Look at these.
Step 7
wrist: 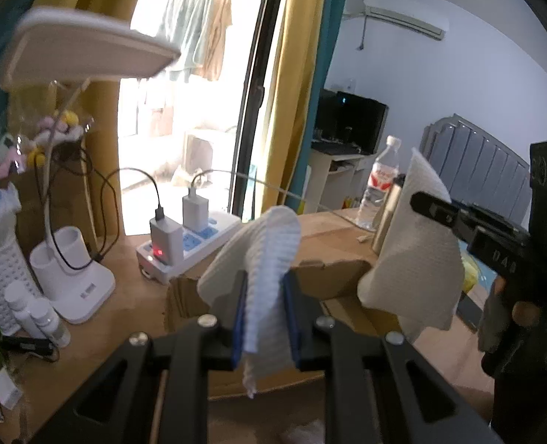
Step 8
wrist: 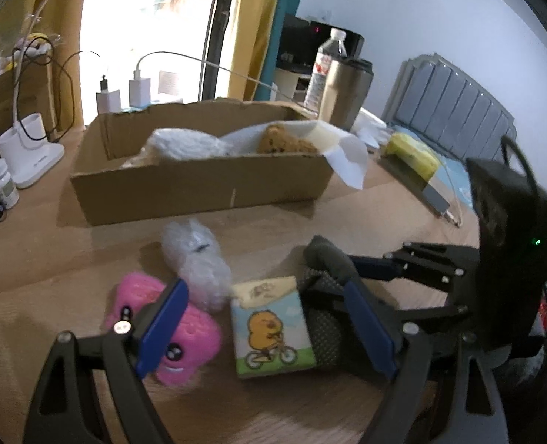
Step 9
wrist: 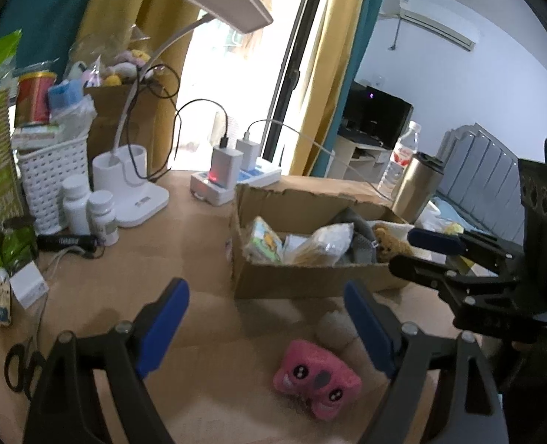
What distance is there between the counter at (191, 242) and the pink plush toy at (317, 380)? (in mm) approximately 209 millimeters
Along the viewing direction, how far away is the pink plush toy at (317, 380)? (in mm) approximately 143 millimeters
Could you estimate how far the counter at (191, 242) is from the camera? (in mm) approximately 267 millimeters
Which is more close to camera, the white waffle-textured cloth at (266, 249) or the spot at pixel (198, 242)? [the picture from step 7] the white waffle-textured cloth at (266, 249)
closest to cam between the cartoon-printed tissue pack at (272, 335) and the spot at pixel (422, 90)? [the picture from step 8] the cartoon-printed tissue pack at (272, 335)
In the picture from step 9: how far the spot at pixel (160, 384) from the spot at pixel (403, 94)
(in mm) approximately 2370 millimeters
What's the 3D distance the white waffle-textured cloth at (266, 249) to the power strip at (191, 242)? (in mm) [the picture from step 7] approximately 244 millimeters
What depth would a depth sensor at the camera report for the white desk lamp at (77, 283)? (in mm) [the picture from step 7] approximately 207 millimeters
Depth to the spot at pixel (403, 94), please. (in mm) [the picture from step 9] approximately 1612 millimeters
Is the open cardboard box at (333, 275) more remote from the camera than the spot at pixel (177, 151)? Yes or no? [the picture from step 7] no
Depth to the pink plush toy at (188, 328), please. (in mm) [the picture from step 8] approximately 111 millimeters
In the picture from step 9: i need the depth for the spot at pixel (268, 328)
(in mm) approximately 202 millimeters
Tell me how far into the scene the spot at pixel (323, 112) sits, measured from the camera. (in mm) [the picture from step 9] approximately 939 millimeters
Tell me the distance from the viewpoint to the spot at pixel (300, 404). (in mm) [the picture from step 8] approximately 114 millimeters
